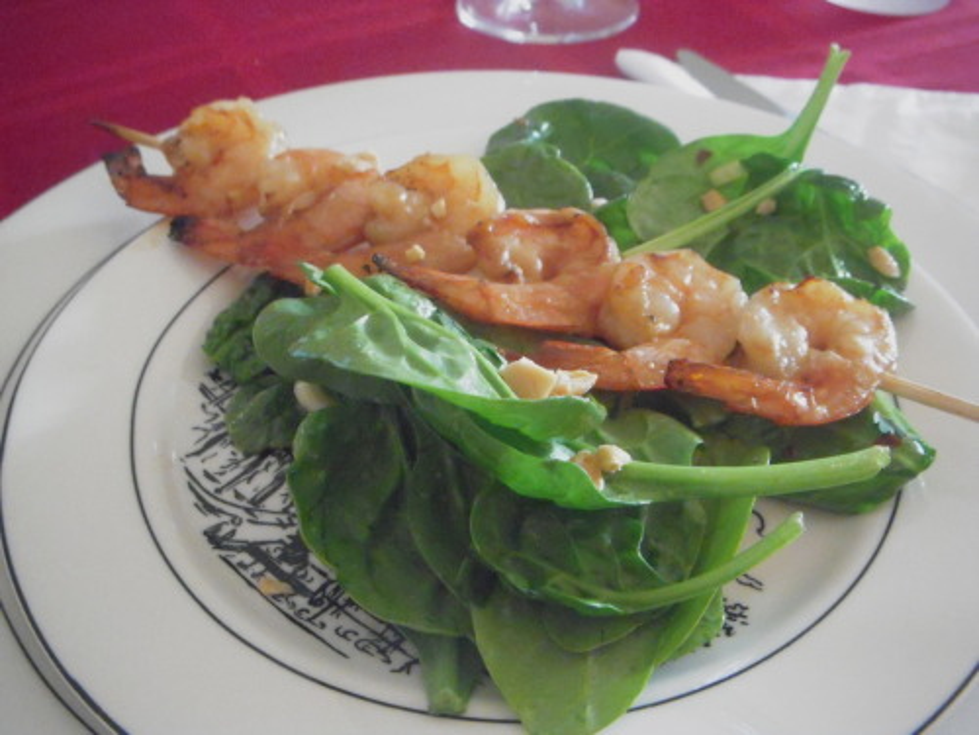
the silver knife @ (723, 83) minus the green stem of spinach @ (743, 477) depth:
186 millimetres
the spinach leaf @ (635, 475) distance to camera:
294 millimetres
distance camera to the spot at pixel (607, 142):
421 millimetres
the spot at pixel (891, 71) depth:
508 millimetres
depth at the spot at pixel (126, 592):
295 millimetres
